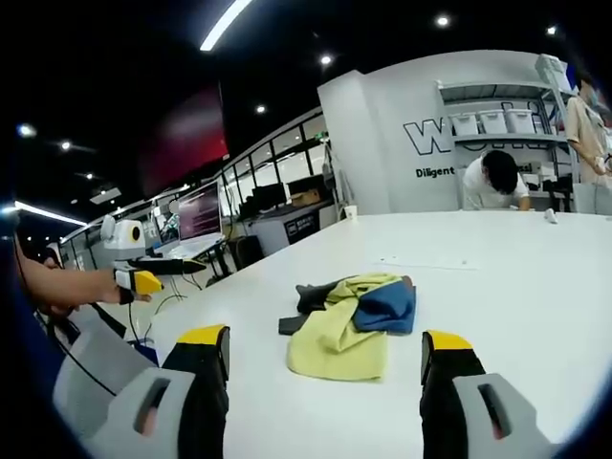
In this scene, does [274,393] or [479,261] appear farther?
[479,261]

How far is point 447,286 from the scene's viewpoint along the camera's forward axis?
29.7 cm

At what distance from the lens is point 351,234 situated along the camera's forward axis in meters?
0.829

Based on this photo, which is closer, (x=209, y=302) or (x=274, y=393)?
(x=274, y=393)

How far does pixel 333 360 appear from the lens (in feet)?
0.761

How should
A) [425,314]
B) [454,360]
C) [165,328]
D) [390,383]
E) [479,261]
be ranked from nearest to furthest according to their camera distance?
[454,360] → [390,383] → [425,314] → [479,261] → [165,328]

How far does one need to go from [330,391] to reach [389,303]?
0.153 m

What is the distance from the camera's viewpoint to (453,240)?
17.97 inches

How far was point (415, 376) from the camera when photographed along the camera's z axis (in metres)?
0.162

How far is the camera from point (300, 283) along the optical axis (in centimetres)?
51.2

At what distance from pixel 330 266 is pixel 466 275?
364 mm

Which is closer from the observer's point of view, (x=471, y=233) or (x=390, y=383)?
(x=390, y=383)

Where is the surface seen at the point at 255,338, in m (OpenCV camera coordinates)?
(-0.107, 0.179, 0.319)

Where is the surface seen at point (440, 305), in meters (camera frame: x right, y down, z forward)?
(0.196, 0.104, 0.260)

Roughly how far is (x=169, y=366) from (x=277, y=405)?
18.4cm

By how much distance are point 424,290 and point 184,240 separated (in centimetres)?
94.1

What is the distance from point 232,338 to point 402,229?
25.22 inches

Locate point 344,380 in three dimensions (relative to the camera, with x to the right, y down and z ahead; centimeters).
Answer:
(3.5, 16.7, 19.4)

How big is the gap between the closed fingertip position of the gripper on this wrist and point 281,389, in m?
0.160

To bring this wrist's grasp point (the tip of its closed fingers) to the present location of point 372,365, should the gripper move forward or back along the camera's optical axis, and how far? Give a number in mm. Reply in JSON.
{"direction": "forward", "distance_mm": 74}

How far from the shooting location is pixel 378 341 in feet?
0.789

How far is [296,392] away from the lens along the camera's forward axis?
0.627 ft

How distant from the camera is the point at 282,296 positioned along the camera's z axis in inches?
18.37

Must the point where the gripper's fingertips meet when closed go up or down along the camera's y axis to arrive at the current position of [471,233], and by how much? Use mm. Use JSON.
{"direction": "up", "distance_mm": 71}

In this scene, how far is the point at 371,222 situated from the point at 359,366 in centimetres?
79.6

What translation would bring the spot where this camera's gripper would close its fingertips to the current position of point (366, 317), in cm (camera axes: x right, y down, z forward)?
(6.7, 6.5, 15.8)

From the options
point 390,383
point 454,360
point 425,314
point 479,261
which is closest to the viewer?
point 454,360
